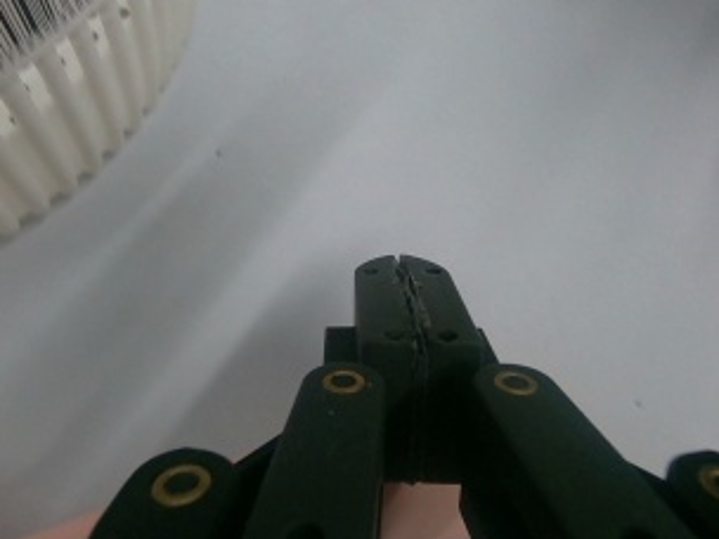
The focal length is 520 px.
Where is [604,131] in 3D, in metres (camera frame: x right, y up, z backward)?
(0.080, 0.045, -0.167)

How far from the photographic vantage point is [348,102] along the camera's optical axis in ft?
0.502

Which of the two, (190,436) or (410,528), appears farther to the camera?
(190,436)

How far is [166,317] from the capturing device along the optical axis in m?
0.121

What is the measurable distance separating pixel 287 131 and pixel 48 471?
10.1cm

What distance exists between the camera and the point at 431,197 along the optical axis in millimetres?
146

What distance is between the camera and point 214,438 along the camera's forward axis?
0.370 feet

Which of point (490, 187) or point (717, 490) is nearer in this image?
point (717, 490)

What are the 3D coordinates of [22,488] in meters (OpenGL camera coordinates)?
(-0.069, -0.045, -0.103)

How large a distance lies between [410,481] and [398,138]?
101 mm

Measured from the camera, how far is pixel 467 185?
15.0 centimetres

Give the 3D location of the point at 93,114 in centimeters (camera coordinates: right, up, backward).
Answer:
(-5.7, 3.3, -10.8)

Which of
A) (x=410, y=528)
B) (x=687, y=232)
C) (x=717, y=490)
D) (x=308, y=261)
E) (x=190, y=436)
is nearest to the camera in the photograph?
(x=717, y=490)

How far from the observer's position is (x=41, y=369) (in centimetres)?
11.2

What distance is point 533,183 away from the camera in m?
0.154

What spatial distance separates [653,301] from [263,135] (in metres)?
0.120

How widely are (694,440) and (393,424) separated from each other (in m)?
0.099

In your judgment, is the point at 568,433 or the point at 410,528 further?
the point at 410,528

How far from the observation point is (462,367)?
79 millimetres

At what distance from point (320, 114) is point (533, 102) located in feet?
0.229

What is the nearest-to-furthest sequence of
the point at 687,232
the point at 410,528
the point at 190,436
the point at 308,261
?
1. the point at 410,528
2. the point at 190,436
3. the point at 308,261
4. the point at 687,232

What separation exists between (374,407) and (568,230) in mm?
106

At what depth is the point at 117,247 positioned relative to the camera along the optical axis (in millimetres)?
124
